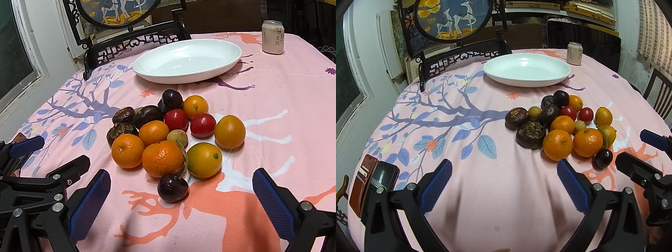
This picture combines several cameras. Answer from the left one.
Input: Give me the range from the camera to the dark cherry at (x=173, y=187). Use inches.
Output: 5.5in.
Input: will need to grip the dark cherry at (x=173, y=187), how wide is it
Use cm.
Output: 2.8cm.
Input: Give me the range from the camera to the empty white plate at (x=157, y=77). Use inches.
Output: 11.5in.
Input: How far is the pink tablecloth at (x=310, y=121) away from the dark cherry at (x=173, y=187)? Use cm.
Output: 20.1cm.
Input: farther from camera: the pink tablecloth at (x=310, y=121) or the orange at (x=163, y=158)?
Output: The pink tablecloth.
